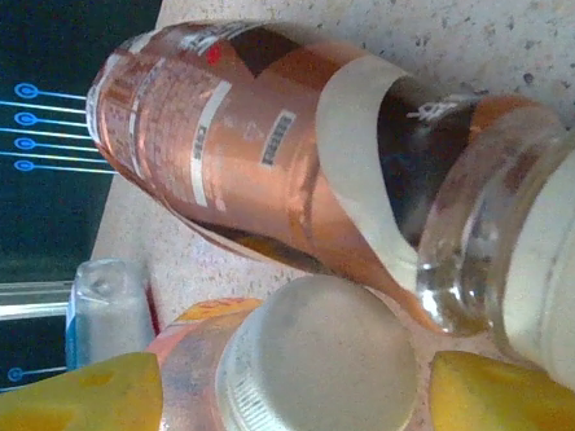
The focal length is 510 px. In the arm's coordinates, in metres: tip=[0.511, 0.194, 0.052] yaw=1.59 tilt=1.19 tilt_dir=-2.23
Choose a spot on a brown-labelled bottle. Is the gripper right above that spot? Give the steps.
Brown-labelled bottle: at (260, 146)
Spot straight below the gripper: (295, 378)
Error right in the image ≈ 0.004 m
Error up in the image ≈ 0.042 m
Image right, in the arm's axes = (cos(yaw), sin(yaw)) = (cos(1.59), sin(1.59)) = (-0.019, 1.000)
Image up, in the arm's axes = (-sin(yaw), cos(yaw)) = (-1.000, -0.019)
Move = error right * image right + error up * image up = 0.004 * (-0.019, 1.000) + 0.042 * (-1.000, -0.019) = (-0.042, 0.003) m
New position = tip + move = (0.511, 0.194) + (-0.042, 0.003) = (0.469, 0.197) m
Length of the move = sqrt((-0.042)^2 + 0.003^2) = 0.042 m
Lined up (within 0.02 m)? 0.042 >= 0.02, so no
